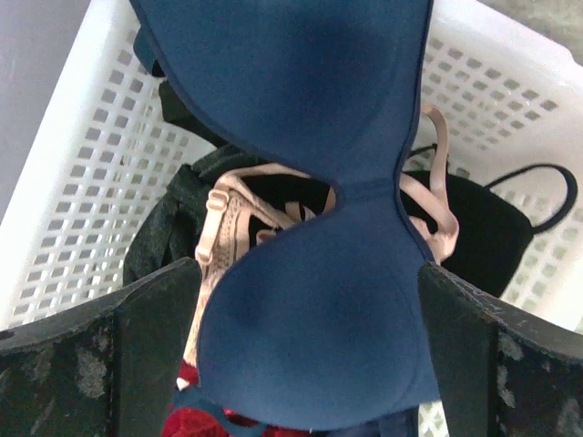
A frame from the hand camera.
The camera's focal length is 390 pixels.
distance from camera to the spot at pixel x=360, y=108?
A) 16 centimetres B) 8 centimetres C) 4 centimetres D) 2 centimetres
A

distance from camera to the spot at pixel x=505, y=234?
A) 11 centimetres B) 6 centimetres C) 36 centimetres D) 20 centimetres
D

distance from camera to the spot at pixel x=271, y=55?
A) 32 centimetres B) 68 centimetres C) 15 centimetres
C

distance from camera to the spot at pixel x=383, y=199?
A) 8 centimetres B) 34 centimetres C) 4 centimetres D) 17 centimetres
D

distance from camera to the spot at pixel x=85, y=142?
A) 5 centimetres B) 10 centimetres C) 2 centimetres D) 21 centimetres
D

distance from camera to the spot at pixel x=473, y=239?
A) 21 centimetres B) 10 centimetres
A

How far is the spot at pixel x=97, y=22 from where the picture was taken?
A) 9 centimetres B) 19 centimetres
B

Quick check: how far is the spot at pixel x=97, y=22 from the spot at pixel x=473, y=239?
A) 21 centimetres B) 46 centimetres C) 215 centimetres D) 100 centimetres
A

